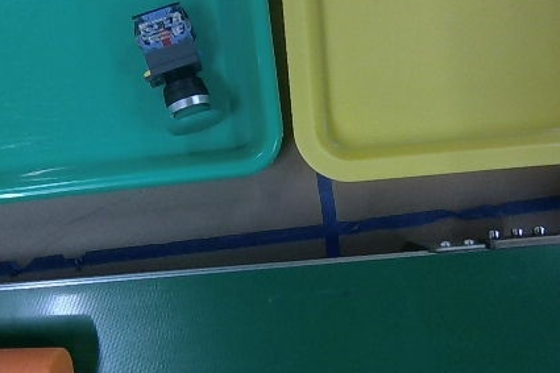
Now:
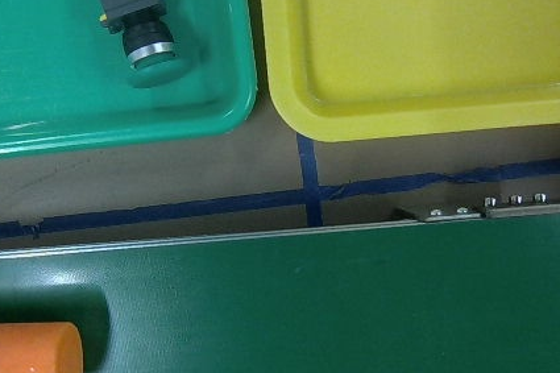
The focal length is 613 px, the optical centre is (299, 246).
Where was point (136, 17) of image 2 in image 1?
[176, 74]
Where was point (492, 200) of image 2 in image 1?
[495, 233]
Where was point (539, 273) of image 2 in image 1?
[540, 299]
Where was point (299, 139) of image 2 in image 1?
[320, 179]
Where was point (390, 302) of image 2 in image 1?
[405, 326]
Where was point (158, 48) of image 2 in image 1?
[196, 100]
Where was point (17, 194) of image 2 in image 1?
[63, 230]
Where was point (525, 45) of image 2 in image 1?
[521, 95]
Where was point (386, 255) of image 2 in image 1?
[401, 282]
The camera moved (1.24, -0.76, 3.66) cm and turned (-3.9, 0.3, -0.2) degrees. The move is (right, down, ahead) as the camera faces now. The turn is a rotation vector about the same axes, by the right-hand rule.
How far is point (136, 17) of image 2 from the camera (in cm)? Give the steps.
In image 1: (176, 74)
Lens distortion: small
Corrected for the turn = (176, 74) rotated by (3.9, -0.3, 0.2) degrees = (171, 27)
Shift in x = 171 - 136 = 35 px
Pixels from centre = 171 - 299 = -128 px
Depth = (focal length * move right - pixels from centre * move ahead) / shift = (613 * 1.24 - (-128) * 3.66) / 35 = (760.12 - (-468.48)) / 35 = 1228.6 / 35 = 35.1 cm
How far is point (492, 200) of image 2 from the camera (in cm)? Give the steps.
In image 1: (495, 233)
Lens distortion: small
Corrected for the turn = (495, 233) rotated by (3.9, -0.3, 0.2) degrees = (492, 192)
Shift in y = 192 - 200 = -8 px, too small to triangulate
Depth by eye ~ 34.3 cm
